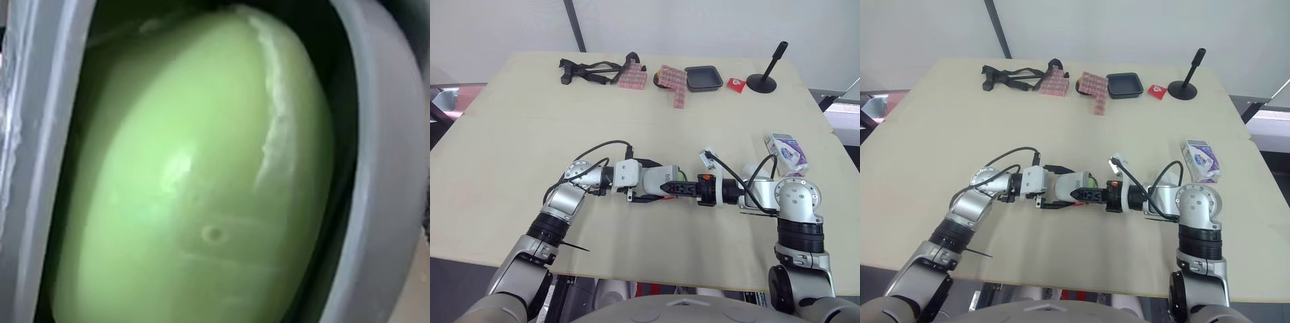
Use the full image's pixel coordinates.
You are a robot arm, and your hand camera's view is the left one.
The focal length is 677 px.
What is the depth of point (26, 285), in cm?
7.3
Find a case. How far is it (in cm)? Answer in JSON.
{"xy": [26, 73], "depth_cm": 6.9}
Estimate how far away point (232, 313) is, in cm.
6.7
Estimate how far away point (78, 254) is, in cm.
7.2
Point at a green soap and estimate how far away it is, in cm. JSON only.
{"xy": [190, 211], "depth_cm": 6.4}
